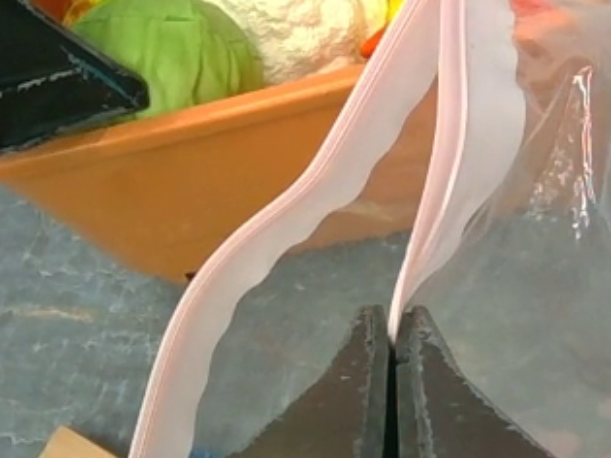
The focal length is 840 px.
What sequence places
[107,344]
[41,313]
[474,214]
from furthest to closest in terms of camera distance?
1. [41,313]
2. [107,344]
3. [474,214]

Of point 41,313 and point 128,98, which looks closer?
point 128,98

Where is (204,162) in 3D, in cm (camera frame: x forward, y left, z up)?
(39.7, 4.5, 3.1)

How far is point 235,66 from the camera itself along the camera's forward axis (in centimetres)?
39.7

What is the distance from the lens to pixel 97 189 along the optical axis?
0.421 metres

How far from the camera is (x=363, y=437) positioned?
3.44 inches

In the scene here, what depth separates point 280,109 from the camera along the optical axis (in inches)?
14.02

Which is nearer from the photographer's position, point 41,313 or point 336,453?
point 336,453

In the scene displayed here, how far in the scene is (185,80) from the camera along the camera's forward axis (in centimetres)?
38.1

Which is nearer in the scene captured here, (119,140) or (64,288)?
(119,140)

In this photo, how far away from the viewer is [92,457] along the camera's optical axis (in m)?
0.473

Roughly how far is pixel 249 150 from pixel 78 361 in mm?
228

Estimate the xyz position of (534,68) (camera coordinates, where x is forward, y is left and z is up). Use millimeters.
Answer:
(162, -46, 32)

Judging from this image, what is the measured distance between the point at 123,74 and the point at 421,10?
0.233m

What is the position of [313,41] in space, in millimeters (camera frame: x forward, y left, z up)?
(449, -5, 100)

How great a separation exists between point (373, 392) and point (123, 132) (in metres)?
0.297

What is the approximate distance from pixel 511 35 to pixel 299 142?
233mm

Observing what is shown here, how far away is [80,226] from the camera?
460 millimetres

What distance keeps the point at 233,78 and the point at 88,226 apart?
0.124 m

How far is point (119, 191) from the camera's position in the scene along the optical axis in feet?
1.389

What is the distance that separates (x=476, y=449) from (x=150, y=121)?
0.313 meters

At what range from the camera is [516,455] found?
8.0cm

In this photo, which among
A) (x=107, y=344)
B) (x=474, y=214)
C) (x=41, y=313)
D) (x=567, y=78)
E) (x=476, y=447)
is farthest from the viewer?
(x=41, y=313)
